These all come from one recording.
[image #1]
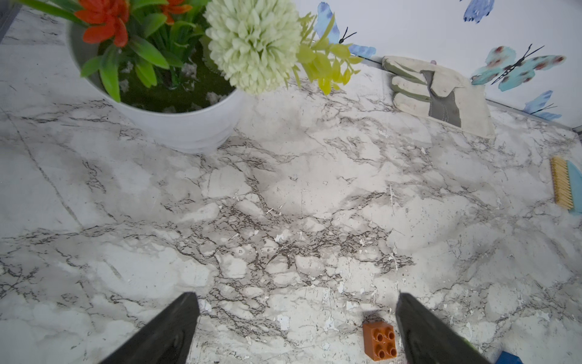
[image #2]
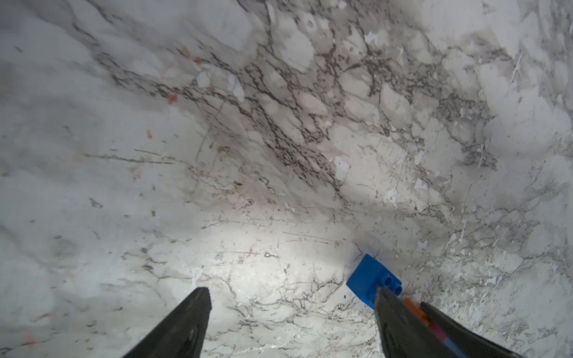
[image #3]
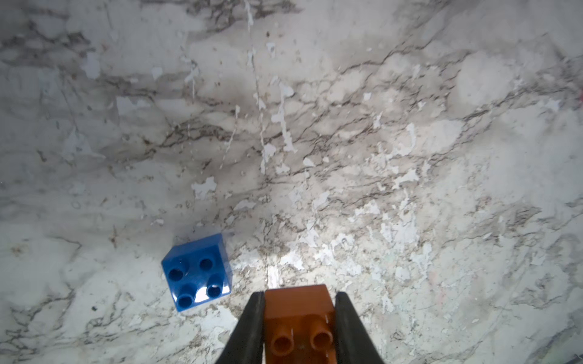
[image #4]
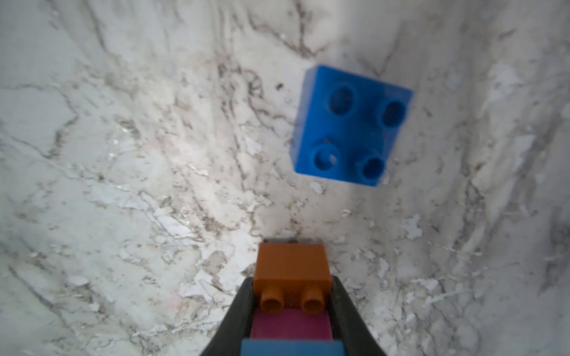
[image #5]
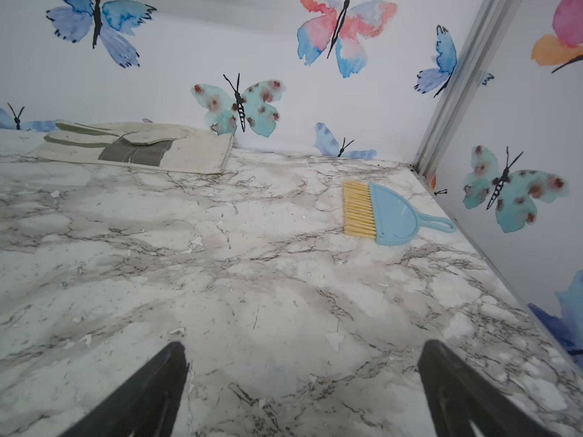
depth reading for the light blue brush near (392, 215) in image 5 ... 13.4 in
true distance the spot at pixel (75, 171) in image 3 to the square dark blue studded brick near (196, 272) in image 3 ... 3.6 in
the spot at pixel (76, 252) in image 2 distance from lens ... 4.2 in
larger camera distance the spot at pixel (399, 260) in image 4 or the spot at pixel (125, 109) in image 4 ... The spot at pixel (399, 260) in image 4
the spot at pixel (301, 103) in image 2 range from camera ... 5.4 in
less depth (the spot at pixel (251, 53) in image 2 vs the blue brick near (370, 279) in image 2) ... The spot at pixel (251, 53) in image 2
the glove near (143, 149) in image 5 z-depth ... 15.3 in
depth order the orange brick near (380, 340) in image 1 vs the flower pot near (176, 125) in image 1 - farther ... The orange brick
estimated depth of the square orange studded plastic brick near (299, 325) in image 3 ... 2.9 in
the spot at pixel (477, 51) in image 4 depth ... 3.0 in
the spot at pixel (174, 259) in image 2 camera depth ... 4.9 in
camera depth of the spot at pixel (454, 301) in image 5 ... 9.8 in
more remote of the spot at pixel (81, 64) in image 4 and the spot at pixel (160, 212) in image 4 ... The spot at pixel (160, 212) in image 4
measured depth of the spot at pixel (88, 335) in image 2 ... 4.5 in
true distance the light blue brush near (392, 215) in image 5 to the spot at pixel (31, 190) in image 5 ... 17.9 in
